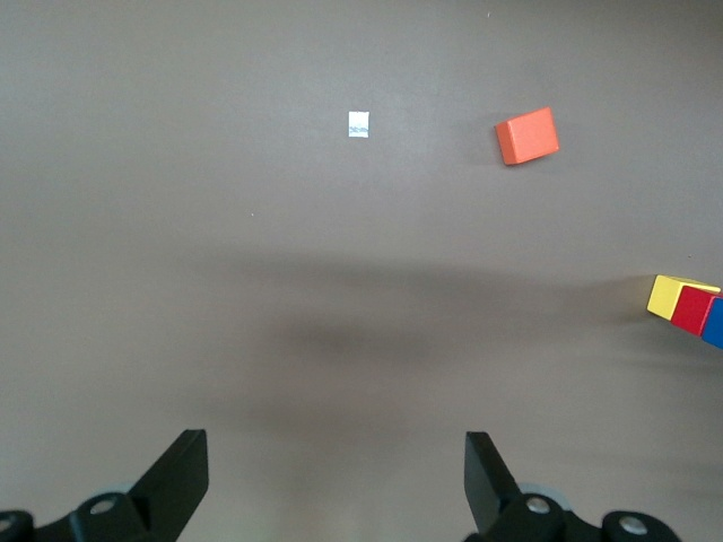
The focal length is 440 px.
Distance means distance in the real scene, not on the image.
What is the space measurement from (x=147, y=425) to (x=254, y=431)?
15.4cm

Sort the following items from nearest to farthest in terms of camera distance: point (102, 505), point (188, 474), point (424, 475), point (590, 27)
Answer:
point (102, 505) < point (188, 474) < point (590, 27) < point (424, 475)

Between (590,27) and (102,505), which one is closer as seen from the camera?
(102,505)

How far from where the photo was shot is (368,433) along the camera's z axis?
61.8 cm

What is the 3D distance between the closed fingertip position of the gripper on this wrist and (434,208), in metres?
0.42

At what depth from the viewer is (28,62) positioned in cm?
51.1

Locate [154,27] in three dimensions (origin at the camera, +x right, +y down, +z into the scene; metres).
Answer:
(-0.243, -0.286, 0.500)

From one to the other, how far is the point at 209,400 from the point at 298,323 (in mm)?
173

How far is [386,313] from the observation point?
0.58 meters

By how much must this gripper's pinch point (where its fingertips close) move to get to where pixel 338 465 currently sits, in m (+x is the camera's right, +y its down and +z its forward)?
(-0.028, 0.213, 0.467)

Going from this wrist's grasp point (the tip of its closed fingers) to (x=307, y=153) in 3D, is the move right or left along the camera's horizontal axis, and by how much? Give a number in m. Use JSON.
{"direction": "left", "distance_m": 0.059}

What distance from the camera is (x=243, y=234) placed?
0.56m

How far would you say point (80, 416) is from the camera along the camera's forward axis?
62.0 centimetres

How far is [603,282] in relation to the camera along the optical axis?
22.15 inches

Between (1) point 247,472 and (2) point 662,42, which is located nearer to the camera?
(2) point 662,42

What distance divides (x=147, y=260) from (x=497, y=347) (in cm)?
47.4

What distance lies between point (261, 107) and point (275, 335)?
0.946ft

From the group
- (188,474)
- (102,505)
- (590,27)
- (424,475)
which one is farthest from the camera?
(424,475)

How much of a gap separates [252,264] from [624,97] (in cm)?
49.3

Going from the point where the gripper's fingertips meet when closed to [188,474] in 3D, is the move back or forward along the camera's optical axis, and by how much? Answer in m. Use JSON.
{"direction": "back", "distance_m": 0.030}

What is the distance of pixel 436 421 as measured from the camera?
0.61 m

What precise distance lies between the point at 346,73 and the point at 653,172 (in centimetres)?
39.0

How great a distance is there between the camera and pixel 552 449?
61.9 cm

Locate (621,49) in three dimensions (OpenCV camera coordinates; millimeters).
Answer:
(295, -260, 498)

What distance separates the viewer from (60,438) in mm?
629

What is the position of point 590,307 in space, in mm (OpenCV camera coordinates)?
(295, 42, 570)

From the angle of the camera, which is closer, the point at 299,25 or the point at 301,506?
the point at 299,25
